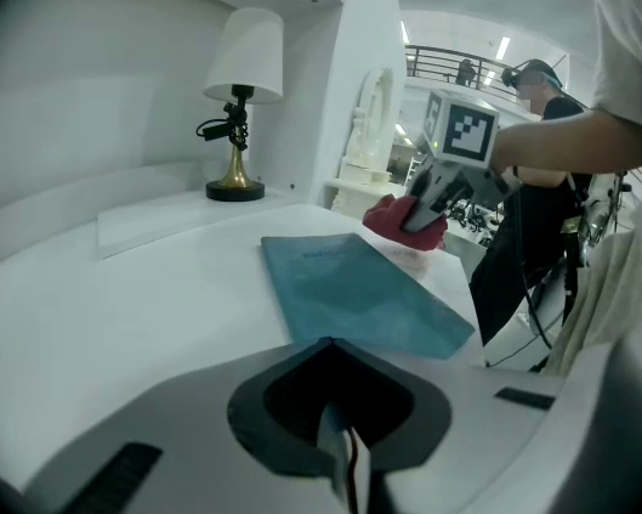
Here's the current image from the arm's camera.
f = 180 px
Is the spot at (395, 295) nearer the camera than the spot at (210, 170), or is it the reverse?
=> the spot at (395, 295)
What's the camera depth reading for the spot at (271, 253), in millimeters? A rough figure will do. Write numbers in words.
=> two hundred nine millimetres
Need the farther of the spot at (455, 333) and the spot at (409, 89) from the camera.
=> the spot at (409, 89)
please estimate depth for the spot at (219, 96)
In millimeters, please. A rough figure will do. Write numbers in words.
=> two hundred sixty-eight millimetres
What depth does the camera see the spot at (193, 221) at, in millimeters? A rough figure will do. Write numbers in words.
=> two hundred forty-six millimetres
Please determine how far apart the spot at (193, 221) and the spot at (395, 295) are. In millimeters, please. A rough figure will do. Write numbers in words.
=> two hundred ninety-five millimetres
